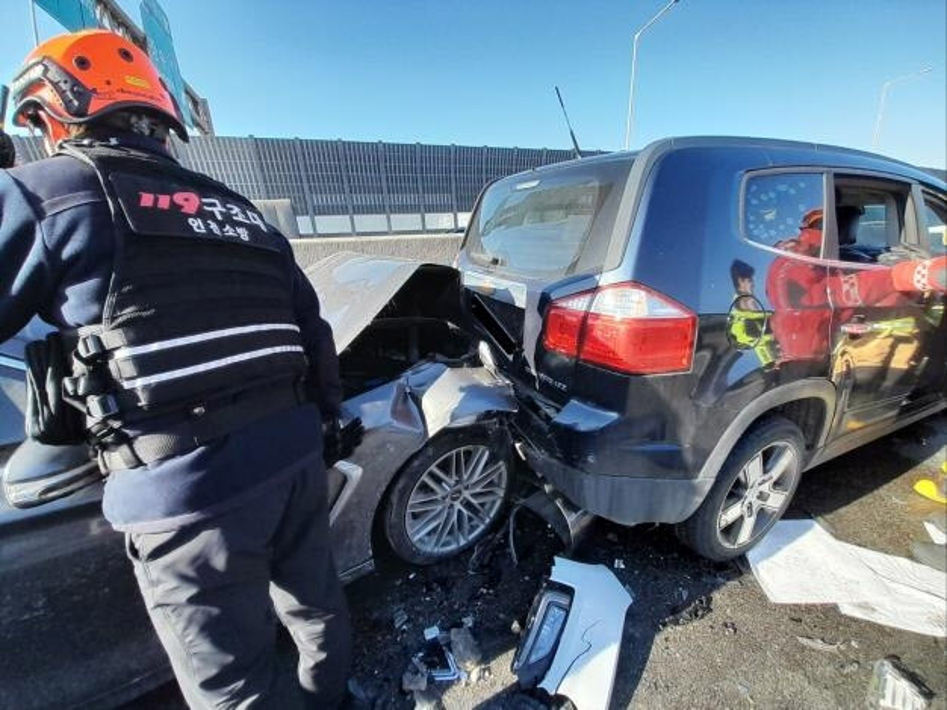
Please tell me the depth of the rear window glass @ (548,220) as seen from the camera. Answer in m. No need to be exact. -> 2.3 m
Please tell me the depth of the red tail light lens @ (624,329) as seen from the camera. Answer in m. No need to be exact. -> 1.8 m
